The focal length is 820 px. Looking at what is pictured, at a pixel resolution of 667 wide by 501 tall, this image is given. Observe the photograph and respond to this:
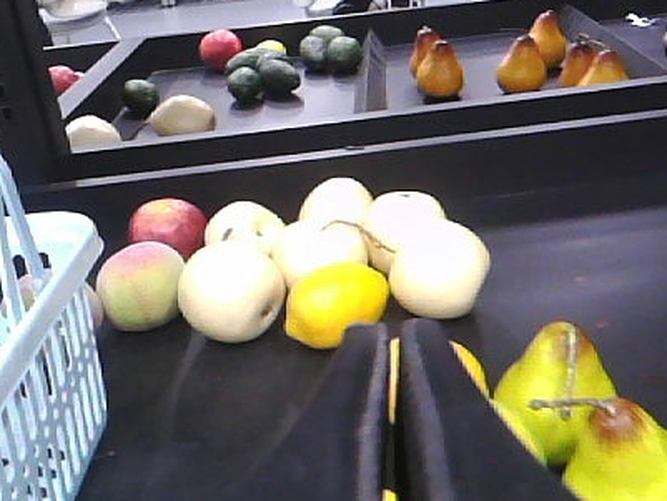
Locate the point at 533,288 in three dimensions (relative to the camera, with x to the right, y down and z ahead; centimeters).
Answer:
(17.4, 3.4, 71.7)

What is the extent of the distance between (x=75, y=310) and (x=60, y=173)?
18.59 inches

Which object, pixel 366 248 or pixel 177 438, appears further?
pixel 366 248

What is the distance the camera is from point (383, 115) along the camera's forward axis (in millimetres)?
991

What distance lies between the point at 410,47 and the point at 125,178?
0.860 meters

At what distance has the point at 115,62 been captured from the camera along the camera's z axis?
1.489 meters

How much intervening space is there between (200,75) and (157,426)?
1090 millimetres

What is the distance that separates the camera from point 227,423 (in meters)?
0.612

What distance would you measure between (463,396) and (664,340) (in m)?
0.579

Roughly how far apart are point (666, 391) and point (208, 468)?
12.38 inches

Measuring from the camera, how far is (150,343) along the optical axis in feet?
2.401

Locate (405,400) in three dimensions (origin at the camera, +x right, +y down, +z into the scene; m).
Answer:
(0.009, 0.018, 0.101)

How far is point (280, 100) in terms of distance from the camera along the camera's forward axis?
1377 millimetres

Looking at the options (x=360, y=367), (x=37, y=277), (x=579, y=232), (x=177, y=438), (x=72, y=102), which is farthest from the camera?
(x=72, y=102)

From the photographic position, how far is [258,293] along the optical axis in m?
0.681

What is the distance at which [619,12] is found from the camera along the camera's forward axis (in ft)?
5.277

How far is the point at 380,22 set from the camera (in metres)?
1.629

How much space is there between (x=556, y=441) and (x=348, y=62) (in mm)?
1086

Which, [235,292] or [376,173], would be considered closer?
[235,292]

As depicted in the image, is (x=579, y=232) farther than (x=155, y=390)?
Yes

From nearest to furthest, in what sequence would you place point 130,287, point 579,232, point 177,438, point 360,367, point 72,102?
point 360,367
point 177,438
point 130,287
point 579,232
point 72,102

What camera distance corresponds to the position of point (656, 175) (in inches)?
35.66

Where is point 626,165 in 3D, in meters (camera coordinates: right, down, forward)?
(0.328, -0.094, 0.902)
